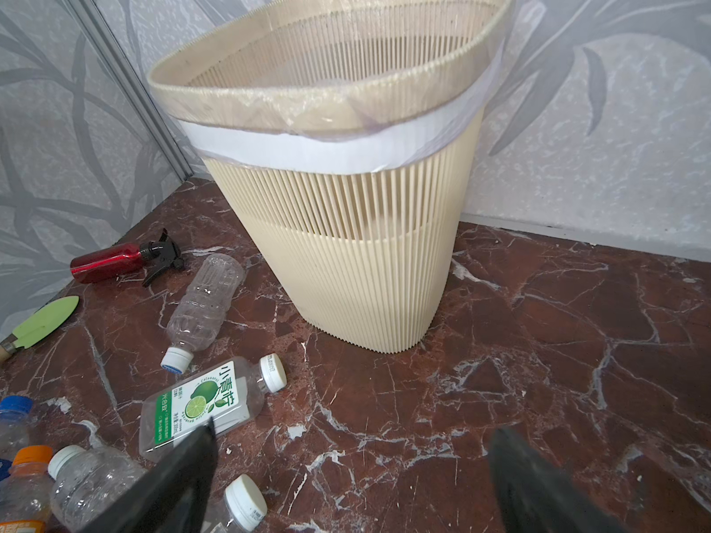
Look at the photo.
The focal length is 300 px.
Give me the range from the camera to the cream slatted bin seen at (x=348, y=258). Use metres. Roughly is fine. The camera is 0.24 metres from the cream slatted bin seen at (x=348, y=258).
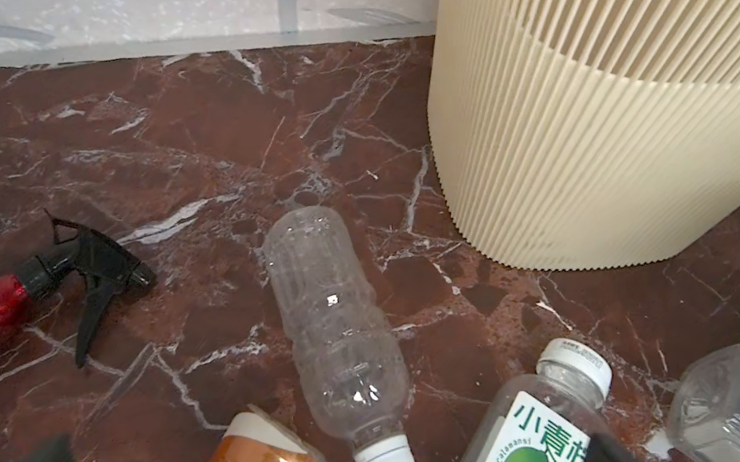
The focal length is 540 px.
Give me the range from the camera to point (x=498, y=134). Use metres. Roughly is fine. The camera is 0.32 metres from point (x=498, y=134).
